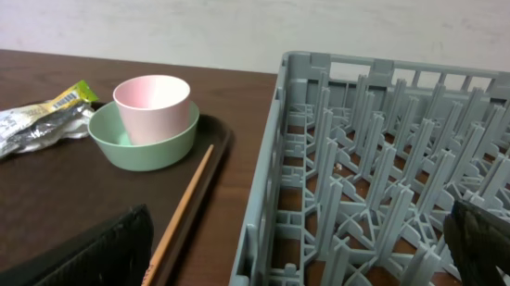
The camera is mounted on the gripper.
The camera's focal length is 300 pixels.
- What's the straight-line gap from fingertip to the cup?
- I estimate 30.8 centimeters.
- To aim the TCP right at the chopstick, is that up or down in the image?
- Down, as the camera sees it.
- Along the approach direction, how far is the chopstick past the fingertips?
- Approx. 11.6 centimeters.
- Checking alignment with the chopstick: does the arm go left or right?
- Pretty sure it's left.
